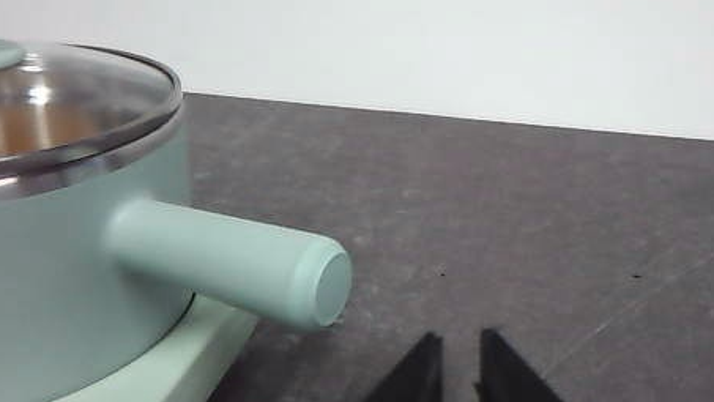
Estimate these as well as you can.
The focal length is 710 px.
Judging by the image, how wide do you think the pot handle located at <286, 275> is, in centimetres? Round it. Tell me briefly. About 3 cm across.
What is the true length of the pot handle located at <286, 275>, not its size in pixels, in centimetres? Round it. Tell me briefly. About 9 cm.
